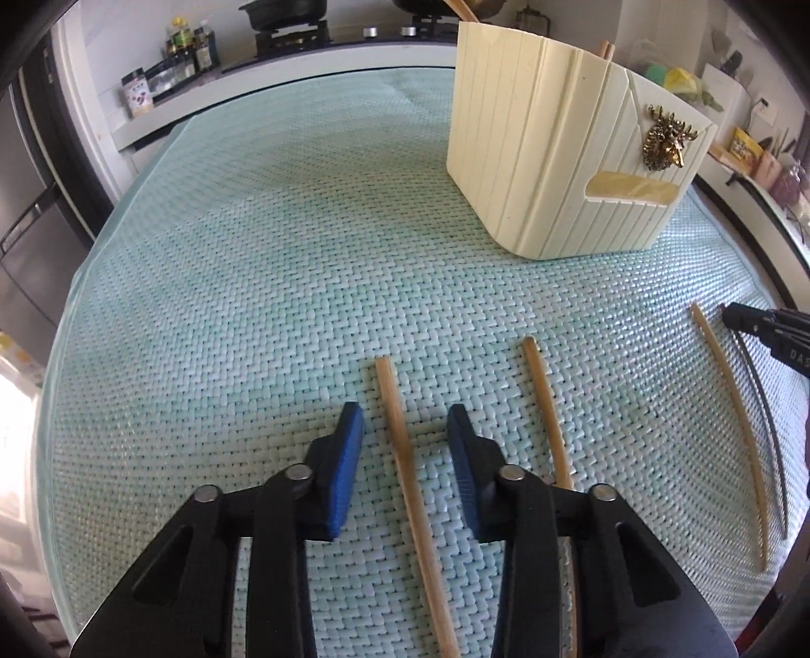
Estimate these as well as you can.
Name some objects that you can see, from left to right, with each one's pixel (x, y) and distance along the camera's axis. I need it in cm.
wooden chopstick: [433, 582]; 9.0 cm
white knife block: [547, 135]; 10.7 cm
wooden chopstick: [562, 464]; 11.0 cm

